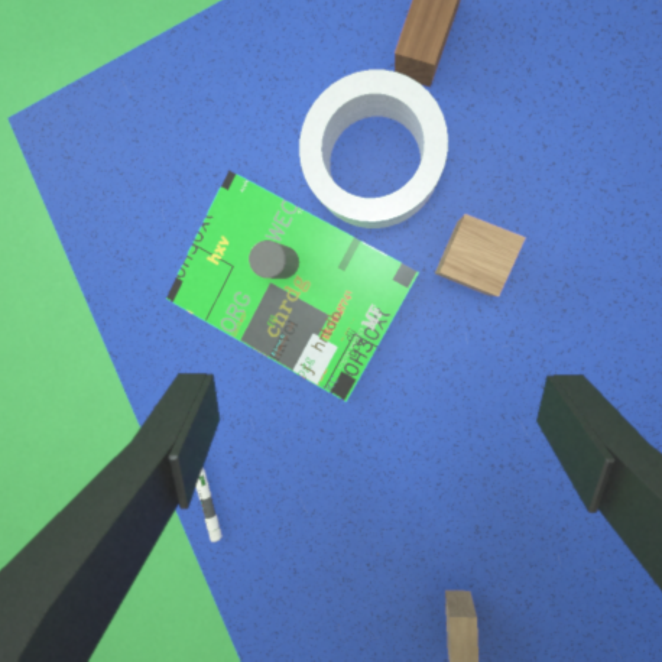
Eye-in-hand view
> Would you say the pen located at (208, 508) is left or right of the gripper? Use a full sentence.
To grasp the pen located at (208, 508), the jaws have to slide left.
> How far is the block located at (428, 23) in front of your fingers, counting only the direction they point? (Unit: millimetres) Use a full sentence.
The forward distance from the fingertips along the gripper's pointing direction to the block located at (428, 23) is 295mm.
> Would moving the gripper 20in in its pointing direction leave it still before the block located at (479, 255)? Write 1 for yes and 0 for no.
0
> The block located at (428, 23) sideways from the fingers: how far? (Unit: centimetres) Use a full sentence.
In the left-right direction, the block located at (428, 23) is displaced from the claw by 5.2cm right.
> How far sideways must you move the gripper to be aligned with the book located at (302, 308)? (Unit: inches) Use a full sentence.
The TCP must translate sideways to align with the book located at (302, 308), by 1.7in left.
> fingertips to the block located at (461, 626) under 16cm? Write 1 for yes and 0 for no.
0
